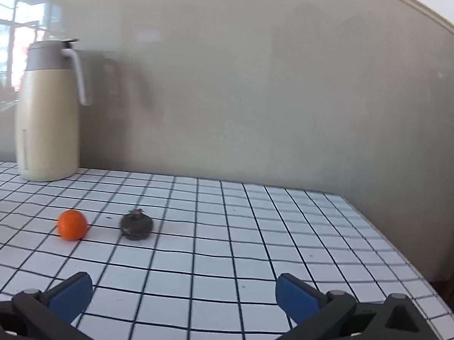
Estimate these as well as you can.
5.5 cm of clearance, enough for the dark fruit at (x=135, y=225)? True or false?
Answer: true
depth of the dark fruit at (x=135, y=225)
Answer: 35.7 cm
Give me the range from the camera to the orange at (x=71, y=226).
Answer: 33.3 cm
